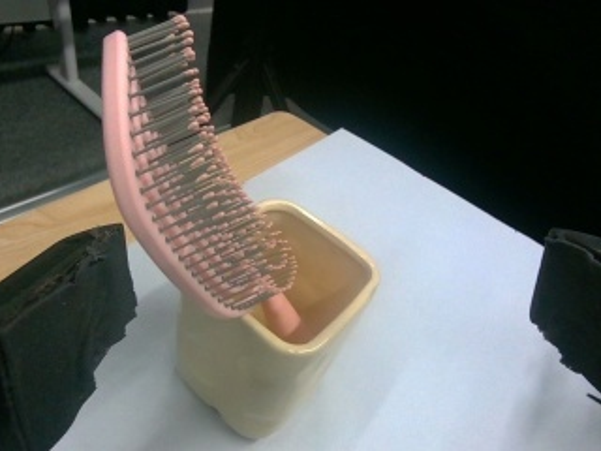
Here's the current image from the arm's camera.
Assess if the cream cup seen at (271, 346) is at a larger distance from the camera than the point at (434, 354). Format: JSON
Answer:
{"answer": false}
